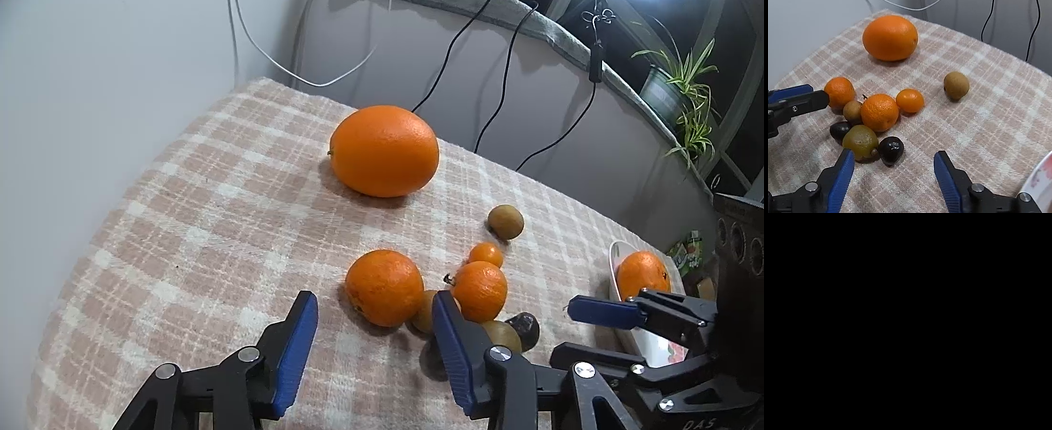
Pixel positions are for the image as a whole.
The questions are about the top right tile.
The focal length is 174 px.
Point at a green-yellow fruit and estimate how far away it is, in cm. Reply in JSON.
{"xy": [861, 141], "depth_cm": 14.9}
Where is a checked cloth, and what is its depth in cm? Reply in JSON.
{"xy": [989, 111], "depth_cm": 16.2}
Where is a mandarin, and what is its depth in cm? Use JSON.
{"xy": [839, 92], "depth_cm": 18.3}
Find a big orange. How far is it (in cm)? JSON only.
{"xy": [890, 38], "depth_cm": 19.9}
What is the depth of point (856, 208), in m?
0.134
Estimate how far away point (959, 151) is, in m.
0.148
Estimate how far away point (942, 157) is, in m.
0.102
